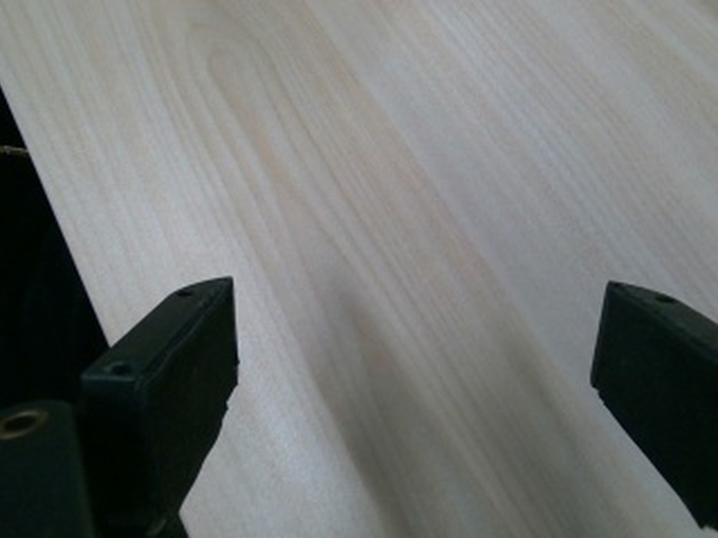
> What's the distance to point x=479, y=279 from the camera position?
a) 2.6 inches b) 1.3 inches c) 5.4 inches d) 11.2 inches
c
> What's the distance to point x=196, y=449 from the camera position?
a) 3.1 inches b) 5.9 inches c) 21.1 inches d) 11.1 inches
a
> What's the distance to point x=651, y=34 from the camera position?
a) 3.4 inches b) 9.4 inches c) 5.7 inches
c
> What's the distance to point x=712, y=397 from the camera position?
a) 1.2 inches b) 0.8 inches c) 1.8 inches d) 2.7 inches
d
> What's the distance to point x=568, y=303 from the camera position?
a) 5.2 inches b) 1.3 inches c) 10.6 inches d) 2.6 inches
a
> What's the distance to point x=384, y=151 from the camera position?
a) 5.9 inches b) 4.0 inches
a
